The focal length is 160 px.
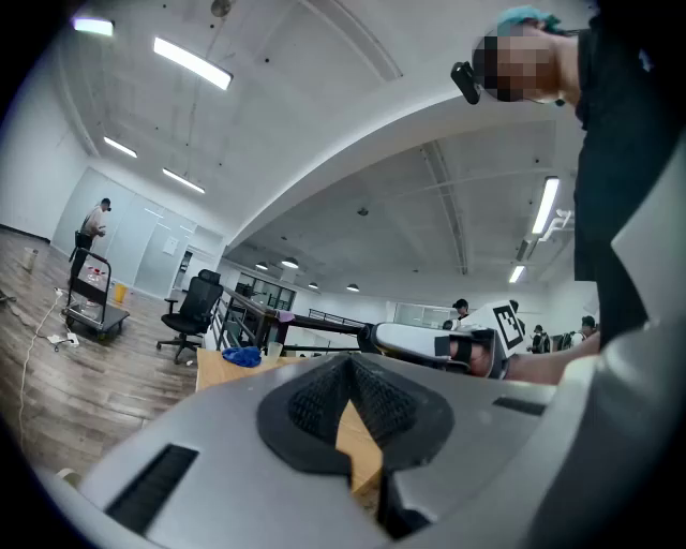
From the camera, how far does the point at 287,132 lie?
2133 millimetres

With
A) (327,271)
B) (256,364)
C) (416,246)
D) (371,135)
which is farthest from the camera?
(327,271)

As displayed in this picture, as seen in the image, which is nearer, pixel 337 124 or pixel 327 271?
pixel 337 124

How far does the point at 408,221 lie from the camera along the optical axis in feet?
10.65

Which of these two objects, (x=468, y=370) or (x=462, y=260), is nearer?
(x=468, y=370)

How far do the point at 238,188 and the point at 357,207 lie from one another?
3.28 m

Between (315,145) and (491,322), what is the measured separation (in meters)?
3.18

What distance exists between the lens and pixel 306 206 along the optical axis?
11.529ft

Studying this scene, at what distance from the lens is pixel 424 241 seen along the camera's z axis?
3.75 m

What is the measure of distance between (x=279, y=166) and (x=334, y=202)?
1.41 meters

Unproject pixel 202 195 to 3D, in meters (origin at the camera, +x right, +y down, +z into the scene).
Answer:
(-4.296, -2.314, 3.653)

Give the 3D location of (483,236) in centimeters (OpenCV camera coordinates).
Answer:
(314.2, -81.5, 294.9)

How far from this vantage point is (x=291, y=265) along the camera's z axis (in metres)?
4.57

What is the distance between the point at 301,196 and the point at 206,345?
7.589 feet

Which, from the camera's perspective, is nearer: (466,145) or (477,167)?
(466,145)

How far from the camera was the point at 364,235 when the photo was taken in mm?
4099

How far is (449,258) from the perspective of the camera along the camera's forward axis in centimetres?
413.2

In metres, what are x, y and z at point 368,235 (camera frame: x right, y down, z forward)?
(0.600, -0.954, 4.067)

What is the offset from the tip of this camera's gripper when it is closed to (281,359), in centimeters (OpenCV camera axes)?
(-37.3, 45.0, 72.0)

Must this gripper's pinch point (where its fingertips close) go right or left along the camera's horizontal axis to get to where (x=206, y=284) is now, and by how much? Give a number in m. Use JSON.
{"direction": "left", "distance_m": 1.908}

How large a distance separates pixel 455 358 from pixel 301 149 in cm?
335.4

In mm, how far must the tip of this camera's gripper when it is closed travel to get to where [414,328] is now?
84

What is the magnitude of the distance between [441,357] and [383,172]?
283.0 cm

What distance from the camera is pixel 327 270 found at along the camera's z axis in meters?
6.45

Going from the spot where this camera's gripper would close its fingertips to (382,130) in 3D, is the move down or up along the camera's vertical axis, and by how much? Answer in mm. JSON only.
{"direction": "up", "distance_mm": 890}

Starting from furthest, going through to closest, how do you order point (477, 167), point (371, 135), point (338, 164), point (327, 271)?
point (327, 271), point (477, 167), point (338, 164), point (371, 135)

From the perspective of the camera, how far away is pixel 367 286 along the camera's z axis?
5900mm
